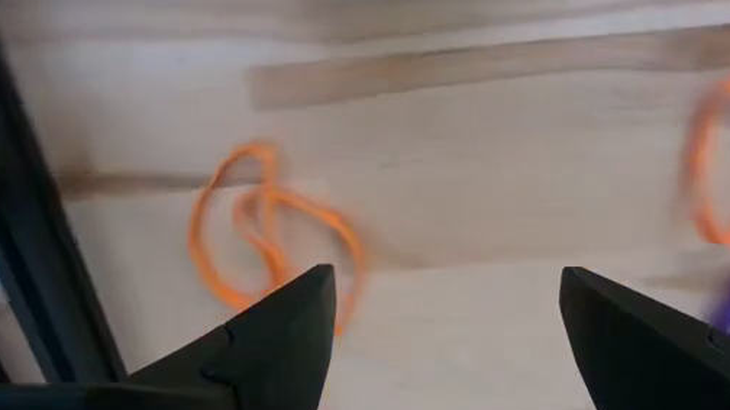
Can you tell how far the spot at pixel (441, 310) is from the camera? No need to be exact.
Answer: 8 in
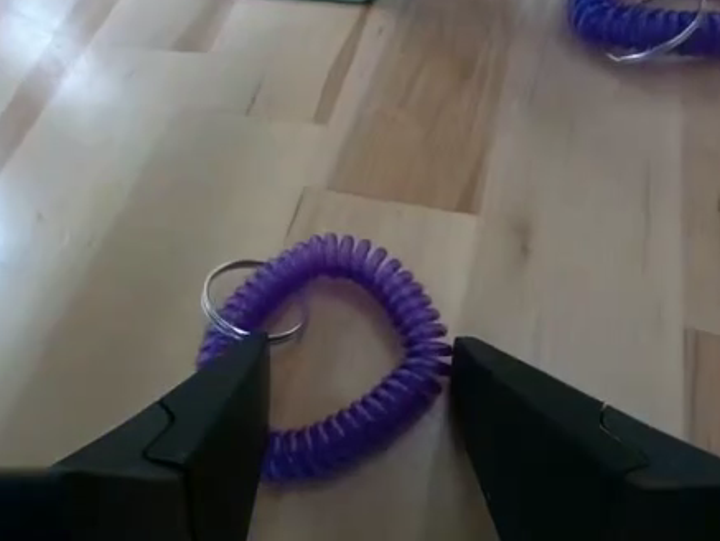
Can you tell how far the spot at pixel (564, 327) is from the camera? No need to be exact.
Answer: 5 in
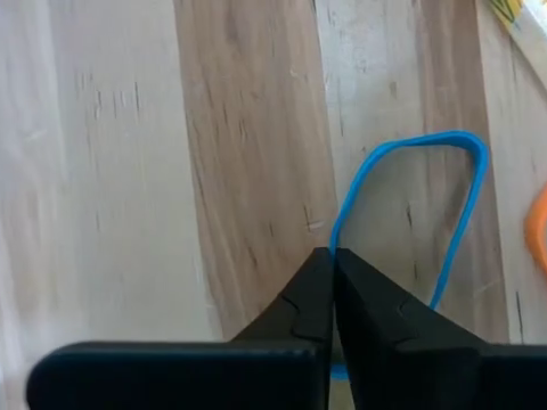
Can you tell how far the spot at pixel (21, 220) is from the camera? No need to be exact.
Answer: 5 in
